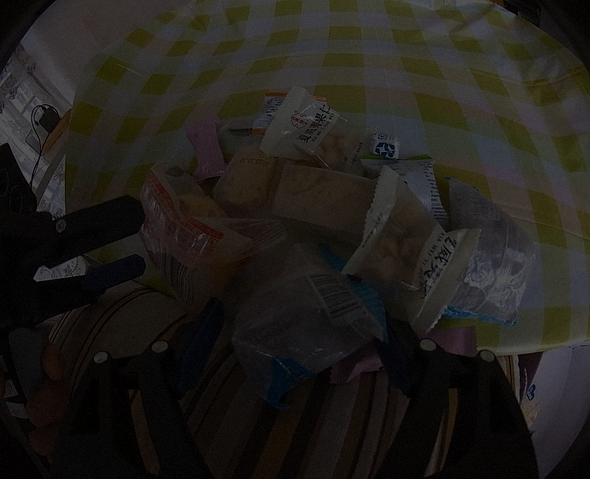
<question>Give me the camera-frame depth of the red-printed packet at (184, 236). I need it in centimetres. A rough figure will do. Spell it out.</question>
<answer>Ten centimetres.</answer>
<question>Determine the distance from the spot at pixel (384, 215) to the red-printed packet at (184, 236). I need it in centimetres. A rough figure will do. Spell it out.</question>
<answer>Ten centimetres.</answer>
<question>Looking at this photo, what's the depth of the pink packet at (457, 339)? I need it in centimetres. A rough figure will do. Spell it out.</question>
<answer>Nine centimetres.</answer>
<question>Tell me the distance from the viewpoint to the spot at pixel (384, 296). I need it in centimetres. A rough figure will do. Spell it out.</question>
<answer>Thirteen centimetres.</answer>
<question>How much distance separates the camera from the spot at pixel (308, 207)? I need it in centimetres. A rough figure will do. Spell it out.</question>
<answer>Fourteen centimetres.</answer>
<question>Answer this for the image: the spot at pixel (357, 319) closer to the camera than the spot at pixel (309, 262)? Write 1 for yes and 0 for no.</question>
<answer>1</answer>
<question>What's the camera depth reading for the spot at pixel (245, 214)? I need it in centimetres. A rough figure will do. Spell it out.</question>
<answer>Sixteen centimetres.</answer>
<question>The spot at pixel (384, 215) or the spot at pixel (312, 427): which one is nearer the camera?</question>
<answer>The spot at pixel (312, 427).</answer>
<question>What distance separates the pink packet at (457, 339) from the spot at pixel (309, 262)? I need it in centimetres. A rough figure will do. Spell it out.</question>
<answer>Ten centimetres.</answer>
